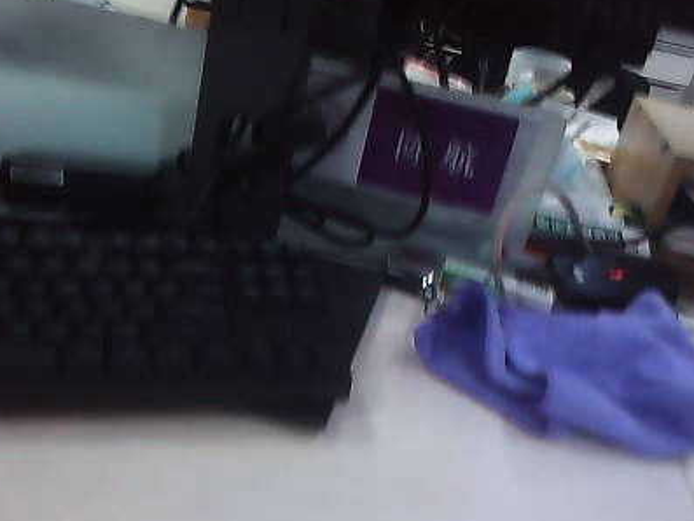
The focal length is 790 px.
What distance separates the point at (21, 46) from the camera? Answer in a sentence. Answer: The point at (21, 46) has a depth from the camera of 62.0 cm.
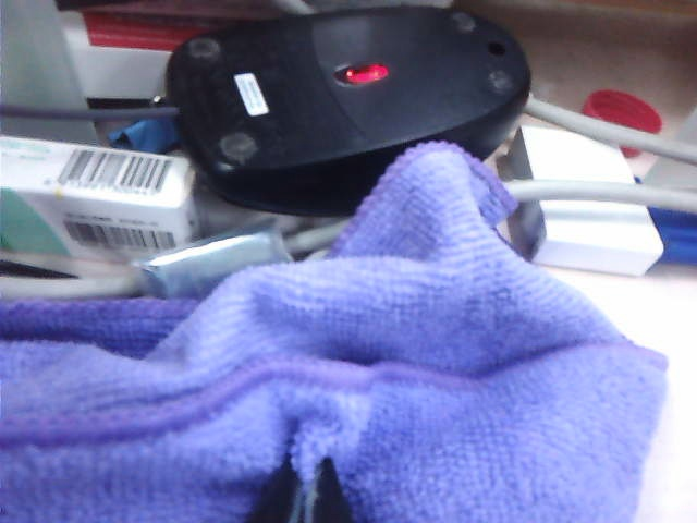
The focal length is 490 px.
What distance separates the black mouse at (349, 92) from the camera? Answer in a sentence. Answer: The black mouse at (349, 92) has a depth from the camera of 13.7 cm.
